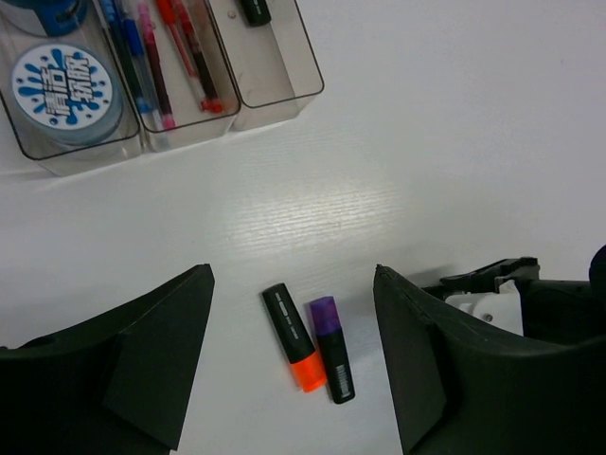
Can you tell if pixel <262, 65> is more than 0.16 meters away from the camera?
Yes

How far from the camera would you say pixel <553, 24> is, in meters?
0.530 meters

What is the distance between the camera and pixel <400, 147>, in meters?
0.423 meters

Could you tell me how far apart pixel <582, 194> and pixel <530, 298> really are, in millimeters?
325 millimeters

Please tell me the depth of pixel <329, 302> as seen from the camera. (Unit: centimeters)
36.7 centimeters

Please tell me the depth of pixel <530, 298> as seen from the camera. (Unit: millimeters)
303 millimeters

